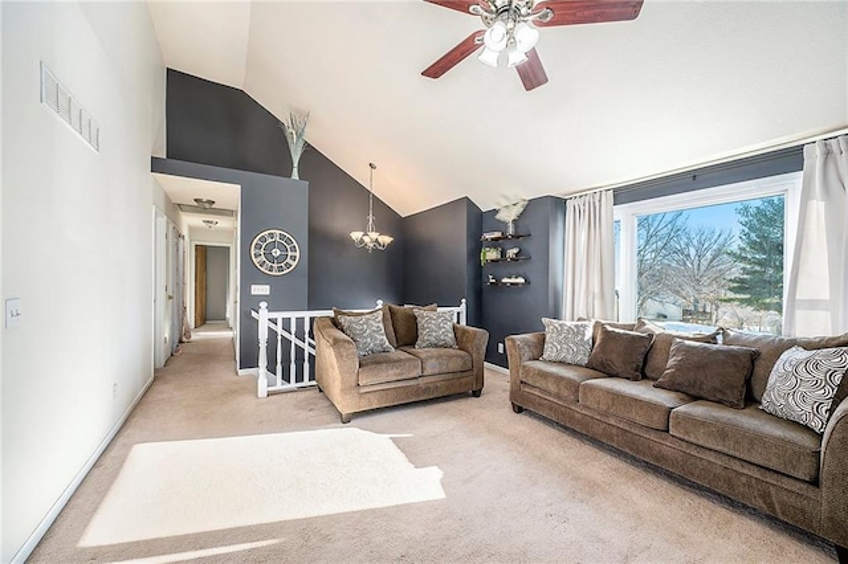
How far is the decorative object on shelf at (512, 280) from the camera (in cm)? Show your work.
Edges: (501, 279), (526, 280)
True span ≈ 32.6 cm
Apparent span = √((526 − 501)² + (280 − 279)²) = 25 px
Focal length ≈ 370 px
Distance from the camera = focal length × true span / apparent span = 370 × 32.6 / 25 = 482.5 cm
